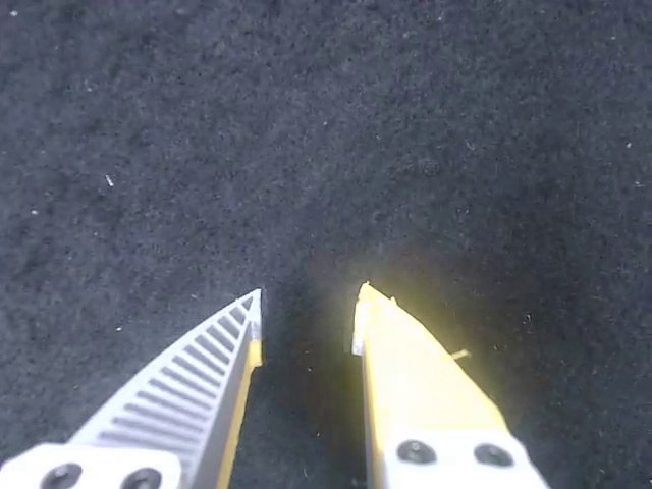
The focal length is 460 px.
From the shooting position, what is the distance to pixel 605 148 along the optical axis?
15.1 centimetres

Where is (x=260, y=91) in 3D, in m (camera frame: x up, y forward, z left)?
(0.045, 0.140, 0.016)

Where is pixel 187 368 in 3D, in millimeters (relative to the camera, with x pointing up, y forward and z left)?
(-27, 96, 26)

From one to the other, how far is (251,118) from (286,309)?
59 millimetres

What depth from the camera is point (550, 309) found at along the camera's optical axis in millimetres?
148

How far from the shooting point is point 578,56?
15.0 cm

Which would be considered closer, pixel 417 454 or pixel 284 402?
pixel 417 454

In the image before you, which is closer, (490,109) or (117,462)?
(117,462)

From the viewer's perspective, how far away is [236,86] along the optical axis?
14.0 centimetres

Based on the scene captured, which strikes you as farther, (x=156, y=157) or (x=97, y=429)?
(x=156, y=157)

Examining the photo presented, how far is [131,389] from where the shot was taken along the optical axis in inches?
3.46

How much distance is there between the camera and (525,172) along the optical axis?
5.82 inches

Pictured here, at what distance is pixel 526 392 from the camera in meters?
0.147

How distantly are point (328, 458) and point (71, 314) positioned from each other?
0.286 ft

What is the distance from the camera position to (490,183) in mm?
147

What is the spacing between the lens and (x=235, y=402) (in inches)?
3.85

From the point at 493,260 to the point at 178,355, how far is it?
0.325 feet

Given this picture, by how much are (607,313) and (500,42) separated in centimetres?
9.3

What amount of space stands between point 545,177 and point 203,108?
10.9 centimetres

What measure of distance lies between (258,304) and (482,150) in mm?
85

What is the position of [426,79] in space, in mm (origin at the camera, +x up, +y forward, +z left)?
(49, 145, -35)
